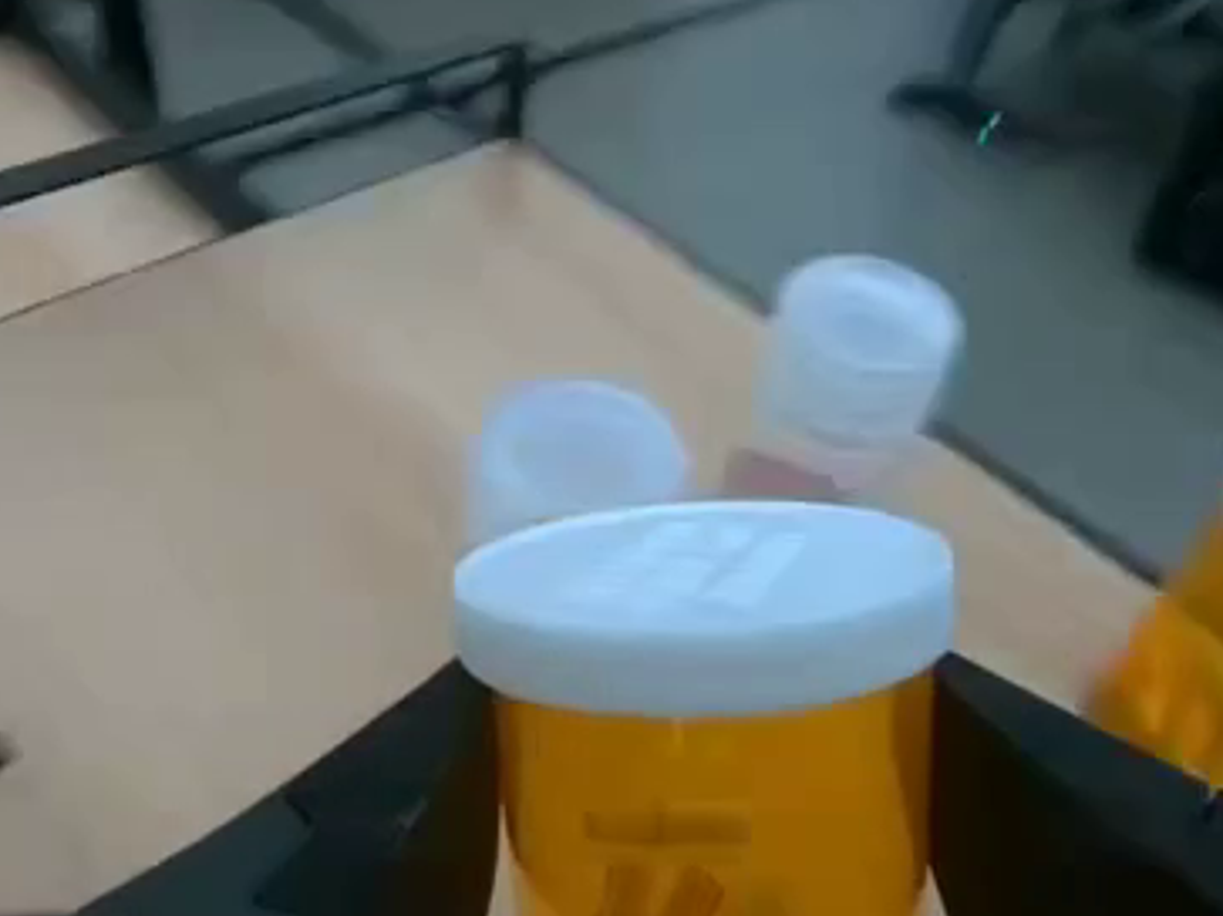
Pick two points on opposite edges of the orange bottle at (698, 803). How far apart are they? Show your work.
Physical size ≈ 3.5 cm
Endpoints: (507, 803), (924, 803)
Size in pixels = 924 − 507 = 417 px
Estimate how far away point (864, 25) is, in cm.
276.0
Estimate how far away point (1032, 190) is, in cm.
230.8
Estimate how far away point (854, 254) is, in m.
2.064
